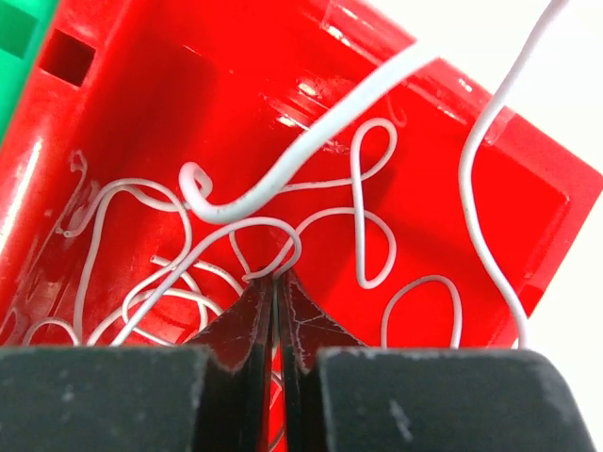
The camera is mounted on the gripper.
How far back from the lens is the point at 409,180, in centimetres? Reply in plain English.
Looking through the camera, the point at 409,180 is about 16.6 centimetres away.
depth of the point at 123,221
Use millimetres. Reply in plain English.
The camera is separated from the point at 123,221 by 144 millimetres.
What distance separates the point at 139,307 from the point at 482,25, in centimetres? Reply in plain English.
The actual distance between the point at 139,307 and the point at 482,25 is close to 17.7 centimetres.
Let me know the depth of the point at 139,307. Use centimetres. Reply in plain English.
The point at 139,307 appears at a camera distance of 15.2 centimetres.
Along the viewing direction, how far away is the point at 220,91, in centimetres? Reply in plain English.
From the viewpoint of this photo, the point at 220,91 is 14.3 centimetres away.
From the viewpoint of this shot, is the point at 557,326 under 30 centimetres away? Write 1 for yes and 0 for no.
1
